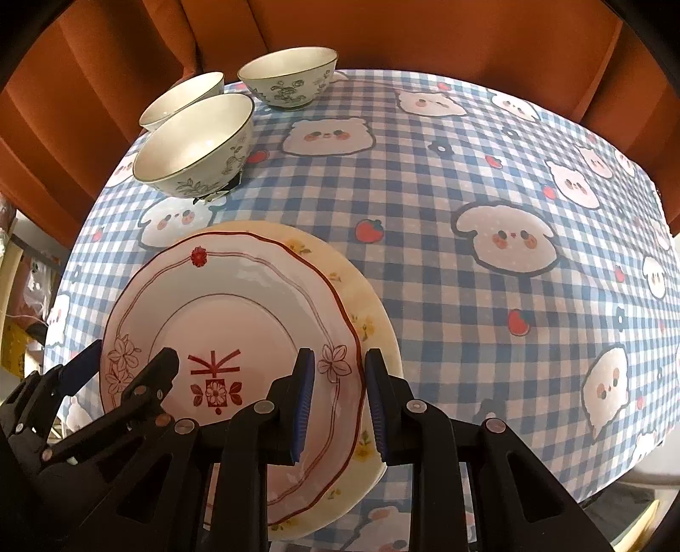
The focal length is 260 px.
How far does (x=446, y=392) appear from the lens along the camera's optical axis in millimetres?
159

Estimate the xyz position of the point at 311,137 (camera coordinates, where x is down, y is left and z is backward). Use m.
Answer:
(-0.171, 0.030, -0.254)

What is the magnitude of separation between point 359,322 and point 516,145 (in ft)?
1.097

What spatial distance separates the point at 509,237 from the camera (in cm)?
19.8

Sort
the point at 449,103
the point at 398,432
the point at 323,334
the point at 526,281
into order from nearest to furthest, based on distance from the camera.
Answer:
the point at 398,432, the point at 323,334, the point at 526,281, the point at 449,103

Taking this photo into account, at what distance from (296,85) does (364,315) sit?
266 millimetres

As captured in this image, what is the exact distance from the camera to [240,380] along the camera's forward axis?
128 mm

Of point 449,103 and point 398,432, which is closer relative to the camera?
point 398,432

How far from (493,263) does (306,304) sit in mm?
162

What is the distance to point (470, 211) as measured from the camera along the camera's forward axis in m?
0.209

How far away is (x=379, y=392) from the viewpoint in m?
0.082

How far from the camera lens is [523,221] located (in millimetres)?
203

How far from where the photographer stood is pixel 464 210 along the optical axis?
209mm

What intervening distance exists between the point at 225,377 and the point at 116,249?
0.782ft

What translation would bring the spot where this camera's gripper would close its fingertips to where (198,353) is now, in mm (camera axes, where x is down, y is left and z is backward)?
(-1, 81, -2)

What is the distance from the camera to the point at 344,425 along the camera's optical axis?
0.100 meters

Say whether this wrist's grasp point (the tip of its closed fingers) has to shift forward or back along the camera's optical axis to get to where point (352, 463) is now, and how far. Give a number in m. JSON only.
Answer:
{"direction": "back", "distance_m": 0.042}

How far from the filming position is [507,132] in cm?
25.7

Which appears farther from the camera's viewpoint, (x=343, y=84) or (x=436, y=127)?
(x=343, y=84)

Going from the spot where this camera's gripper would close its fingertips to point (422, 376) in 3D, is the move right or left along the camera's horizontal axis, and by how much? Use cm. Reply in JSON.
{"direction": "right", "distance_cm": 5.6}

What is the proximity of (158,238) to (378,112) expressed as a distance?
29.4cm

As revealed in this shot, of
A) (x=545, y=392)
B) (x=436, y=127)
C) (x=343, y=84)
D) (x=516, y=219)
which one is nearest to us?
(x=545, y=392)

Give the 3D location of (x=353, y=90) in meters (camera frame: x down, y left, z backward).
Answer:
(-0.287, -0.022, -0.294)

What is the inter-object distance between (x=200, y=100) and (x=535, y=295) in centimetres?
39.4

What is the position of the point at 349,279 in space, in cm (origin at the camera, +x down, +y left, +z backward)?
(-0.5, -0.5, -12.1)

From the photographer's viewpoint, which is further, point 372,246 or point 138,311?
point 372,246

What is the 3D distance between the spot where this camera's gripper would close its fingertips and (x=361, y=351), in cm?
2.4
